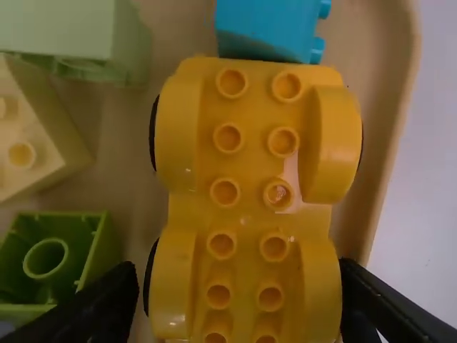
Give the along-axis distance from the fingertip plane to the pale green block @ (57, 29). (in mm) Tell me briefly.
The pale green block @ (57, 29): 11 millimeters.

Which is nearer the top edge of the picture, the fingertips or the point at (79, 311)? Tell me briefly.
The fingertips are closer to the top edge than the point at (79, 311).

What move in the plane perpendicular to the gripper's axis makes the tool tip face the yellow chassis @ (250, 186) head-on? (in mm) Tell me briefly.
About 4 millimeters right and 35 millimeters up.

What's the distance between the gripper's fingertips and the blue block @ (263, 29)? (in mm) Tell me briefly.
Distance is 76 millimeters.

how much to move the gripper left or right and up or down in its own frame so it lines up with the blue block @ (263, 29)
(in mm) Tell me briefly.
Shift 7 millimeters right and 75 millimeters up.

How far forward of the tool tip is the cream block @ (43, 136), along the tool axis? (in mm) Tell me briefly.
Approximately 11 millimeters.

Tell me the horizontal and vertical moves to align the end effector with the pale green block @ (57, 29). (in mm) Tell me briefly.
Slide 46 millimeters left and 75 millimeters up.

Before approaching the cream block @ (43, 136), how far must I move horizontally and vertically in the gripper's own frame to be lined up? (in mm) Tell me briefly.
Go 59 millimeters left and 46 millimeters up.

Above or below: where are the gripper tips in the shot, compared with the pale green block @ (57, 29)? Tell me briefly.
The gripper tips appear below the pale green block @ (57, 29) in the shot.

